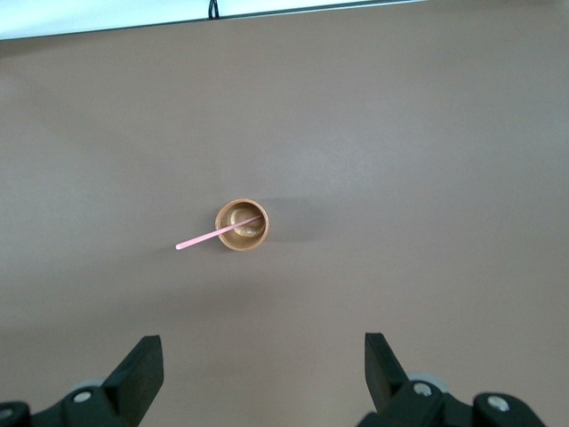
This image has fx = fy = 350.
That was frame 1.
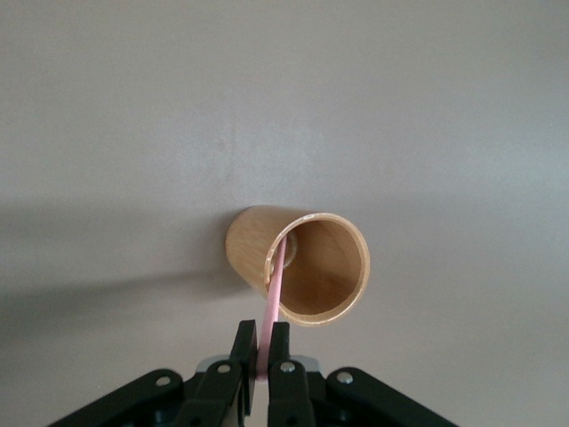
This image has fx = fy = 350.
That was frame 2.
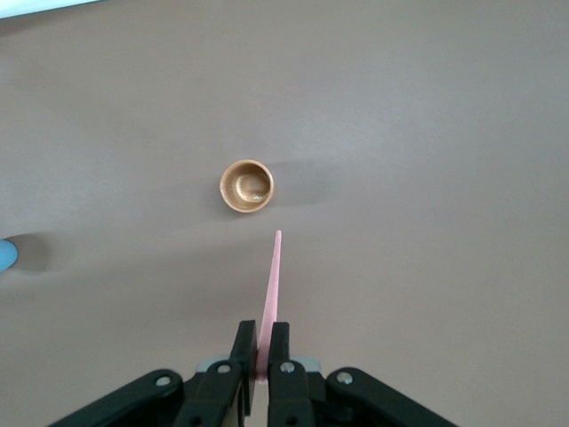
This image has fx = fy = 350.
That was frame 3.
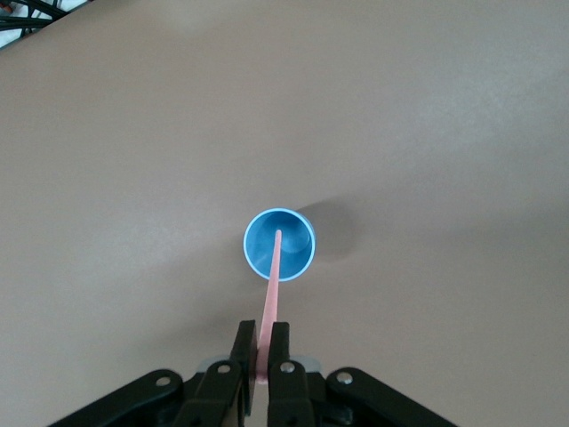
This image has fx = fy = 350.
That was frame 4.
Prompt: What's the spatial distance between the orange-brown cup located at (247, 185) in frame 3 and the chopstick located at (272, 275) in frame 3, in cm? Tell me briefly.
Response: roughly 37.6 cm

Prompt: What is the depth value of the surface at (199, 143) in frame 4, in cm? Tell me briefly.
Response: 47.8 cm or so.

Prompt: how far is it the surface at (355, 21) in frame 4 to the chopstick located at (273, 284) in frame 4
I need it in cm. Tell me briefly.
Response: Straight line: 37.2 cm.

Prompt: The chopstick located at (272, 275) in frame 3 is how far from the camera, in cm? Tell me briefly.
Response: Close to 25.3 cm.

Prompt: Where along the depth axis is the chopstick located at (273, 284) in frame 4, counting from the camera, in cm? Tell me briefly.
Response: Roughly 23.0 cm from the viewpoint.

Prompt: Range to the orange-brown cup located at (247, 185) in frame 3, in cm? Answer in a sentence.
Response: I'd say 61.1 cm.

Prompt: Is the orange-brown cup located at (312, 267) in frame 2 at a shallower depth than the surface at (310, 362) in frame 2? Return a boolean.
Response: False

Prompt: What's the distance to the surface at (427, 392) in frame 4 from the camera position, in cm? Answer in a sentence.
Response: The camera is 45.0 cm from the surface at (427, 392) in frame 4.

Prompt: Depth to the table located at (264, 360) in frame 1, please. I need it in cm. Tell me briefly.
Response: Maybe 66.6 cm.

